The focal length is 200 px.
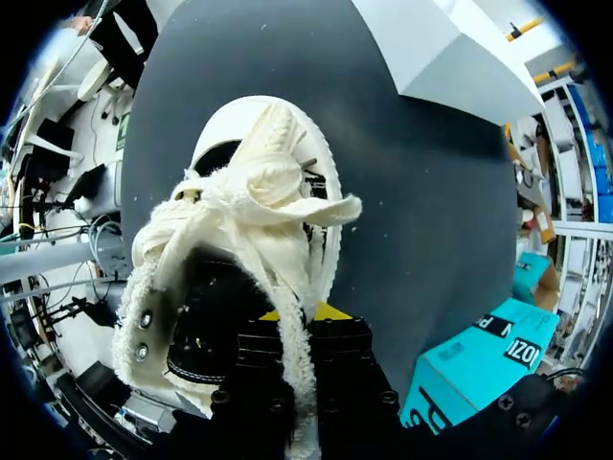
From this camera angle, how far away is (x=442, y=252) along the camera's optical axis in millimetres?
223

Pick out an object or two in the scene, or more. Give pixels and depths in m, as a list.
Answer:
- shoe [240,239]: 0.083 m

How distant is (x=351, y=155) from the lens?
205 millimetres

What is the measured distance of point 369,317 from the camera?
0.215 m

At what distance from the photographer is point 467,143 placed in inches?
8.82

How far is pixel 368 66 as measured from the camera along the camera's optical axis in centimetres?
20.4

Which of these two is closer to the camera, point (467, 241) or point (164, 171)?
point (164, 171)

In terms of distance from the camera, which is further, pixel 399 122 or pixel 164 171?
pixel 399 122

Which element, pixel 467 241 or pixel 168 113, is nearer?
pixel 168 113

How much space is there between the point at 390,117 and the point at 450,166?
0.360ft

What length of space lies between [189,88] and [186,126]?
6.1cm

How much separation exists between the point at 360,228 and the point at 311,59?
0.734 feet

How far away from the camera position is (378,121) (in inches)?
8.17

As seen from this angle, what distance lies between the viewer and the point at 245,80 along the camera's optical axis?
0.621 feet

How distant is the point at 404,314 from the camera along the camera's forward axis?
21.9 centimetres

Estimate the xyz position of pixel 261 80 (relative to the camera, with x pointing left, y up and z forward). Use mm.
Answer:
(56, 176, 191)

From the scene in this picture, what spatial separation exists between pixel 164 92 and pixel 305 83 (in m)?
0.194

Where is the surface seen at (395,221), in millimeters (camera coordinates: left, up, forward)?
(-99, 6, 213)
